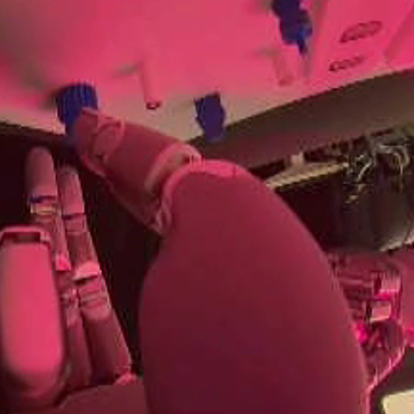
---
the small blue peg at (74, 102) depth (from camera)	11.2 centimeters
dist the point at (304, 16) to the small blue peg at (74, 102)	11.0 centimeters
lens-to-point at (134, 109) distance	16.7 centimeters
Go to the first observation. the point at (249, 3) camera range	10.0 centimeters
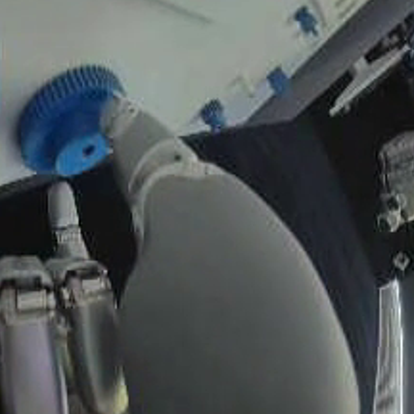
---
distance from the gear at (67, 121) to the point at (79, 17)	4.1 centimeters
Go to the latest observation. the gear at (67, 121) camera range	10.7 centimeters
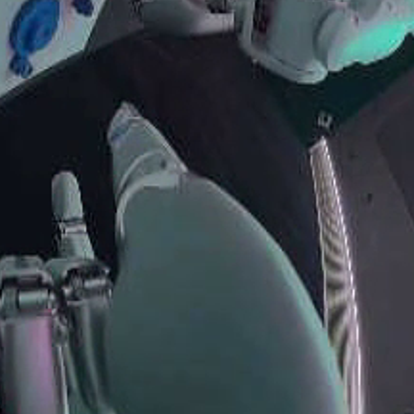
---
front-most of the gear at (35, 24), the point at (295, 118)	the gear at (35, 24)
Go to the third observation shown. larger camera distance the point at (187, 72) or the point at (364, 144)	the point at (364, 144)
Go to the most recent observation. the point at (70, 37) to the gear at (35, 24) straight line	12.2 centimeters
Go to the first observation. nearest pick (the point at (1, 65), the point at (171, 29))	the point at (1, 65)
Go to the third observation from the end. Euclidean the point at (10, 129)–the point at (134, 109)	8.2 centimeters
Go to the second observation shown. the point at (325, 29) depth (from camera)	26.1 centimeters
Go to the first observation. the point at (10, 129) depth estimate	12.3 centimeters
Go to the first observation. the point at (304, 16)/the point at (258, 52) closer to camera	the point at (304, 16)
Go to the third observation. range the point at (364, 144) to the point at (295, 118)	69.4 centimeters
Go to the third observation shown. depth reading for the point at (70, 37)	29.9 centimeters
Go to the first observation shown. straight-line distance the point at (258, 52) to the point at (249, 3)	4.3 centimeters
